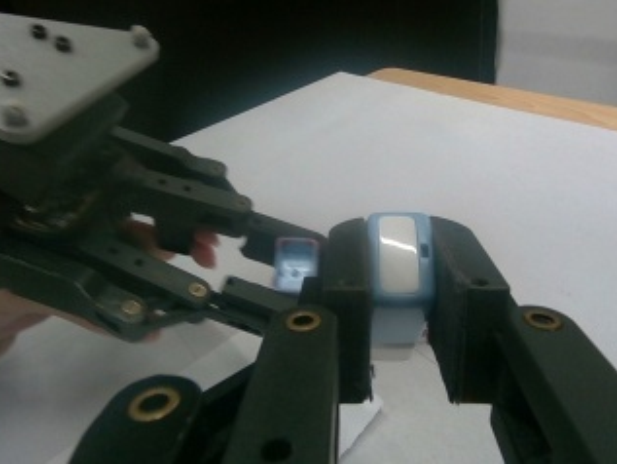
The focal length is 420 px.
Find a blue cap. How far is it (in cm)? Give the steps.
Position in the image: (294, 260)
Edges: (295, 238), (295, 293)
Size in pixels = 293 - 238 = 55 px
Real size ~ 2.3 cm
Depth = focal length * real size / size in pixels = 420 * 2.3 / 55 = 17.6 cm
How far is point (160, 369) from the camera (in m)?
0.244
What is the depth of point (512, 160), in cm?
37.0
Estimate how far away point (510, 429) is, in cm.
6.8
